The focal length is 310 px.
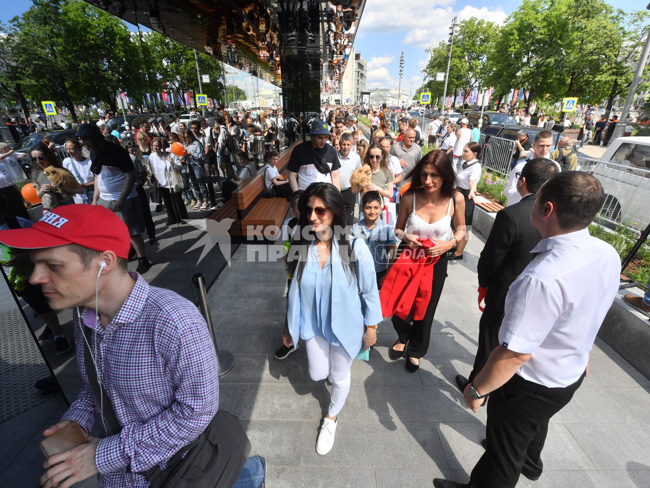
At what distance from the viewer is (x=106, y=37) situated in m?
3.16

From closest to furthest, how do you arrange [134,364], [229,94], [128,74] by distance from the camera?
1. [134,364]
2. [128,74]
3. [229,94]

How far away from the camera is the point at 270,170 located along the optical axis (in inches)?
281

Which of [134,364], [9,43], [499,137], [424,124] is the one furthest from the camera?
[424,124]

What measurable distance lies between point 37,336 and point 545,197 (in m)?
4.17

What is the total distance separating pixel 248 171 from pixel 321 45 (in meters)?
5.16

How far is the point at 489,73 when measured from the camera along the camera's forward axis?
3483 centimetres

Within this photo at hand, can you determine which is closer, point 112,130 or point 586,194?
point 586,194

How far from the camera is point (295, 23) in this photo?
6.55 meters

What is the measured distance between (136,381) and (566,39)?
3305cm

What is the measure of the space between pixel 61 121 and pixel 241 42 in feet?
14.3

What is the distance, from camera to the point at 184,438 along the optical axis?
1.17 m

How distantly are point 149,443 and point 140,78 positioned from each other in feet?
13.1

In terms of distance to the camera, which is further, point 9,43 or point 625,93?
point 625,93

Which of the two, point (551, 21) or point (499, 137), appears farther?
point (551, 21)

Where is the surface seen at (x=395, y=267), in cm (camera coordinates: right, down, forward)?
(65, 21, 283)

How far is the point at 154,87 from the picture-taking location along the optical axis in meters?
3.93

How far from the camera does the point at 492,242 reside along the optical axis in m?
2.30

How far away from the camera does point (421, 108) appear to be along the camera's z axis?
168 feet

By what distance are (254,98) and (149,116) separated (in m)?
5.49

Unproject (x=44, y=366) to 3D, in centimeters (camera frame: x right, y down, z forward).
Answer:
(-234, 102, 257)

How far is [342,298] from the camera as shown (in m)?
2.14

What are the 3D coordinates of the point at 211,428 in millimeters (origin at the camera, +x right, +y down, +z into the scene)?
(-512, 829, 1384)
